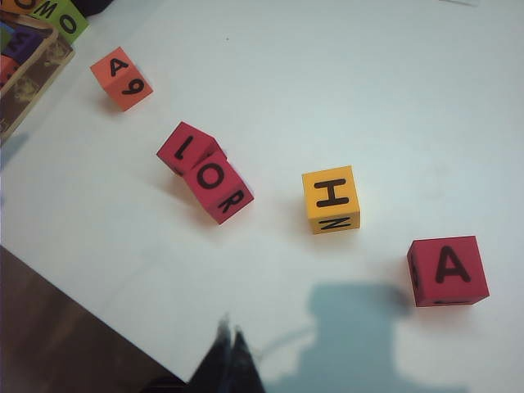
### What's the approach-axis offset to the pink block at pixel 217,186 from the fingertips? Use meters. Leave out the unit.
0.275

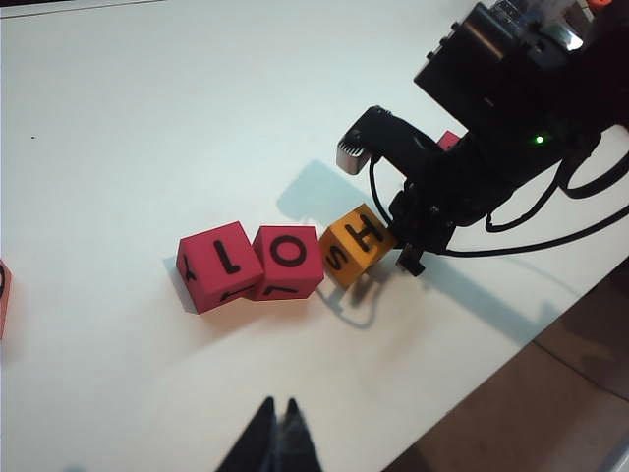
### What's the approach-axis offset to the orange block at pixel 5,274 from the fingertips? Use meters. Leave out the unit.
0.209

